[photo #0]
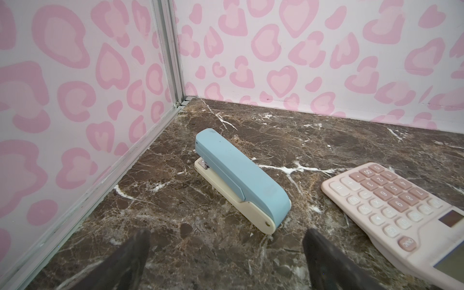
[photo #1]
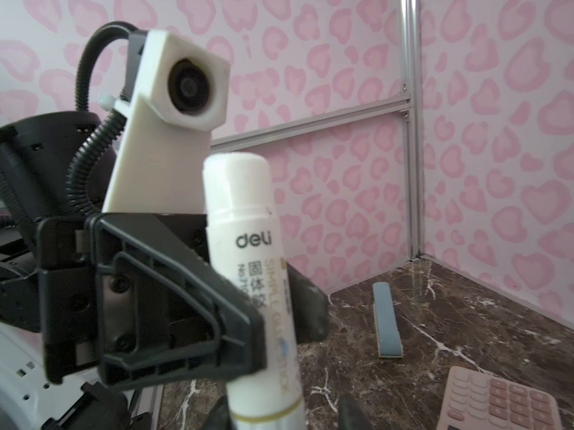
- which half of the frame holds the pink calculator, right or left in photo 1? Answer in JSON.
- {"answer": "right"}
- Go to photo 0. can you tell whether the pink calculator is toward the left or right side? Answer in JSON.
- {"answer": "right"}
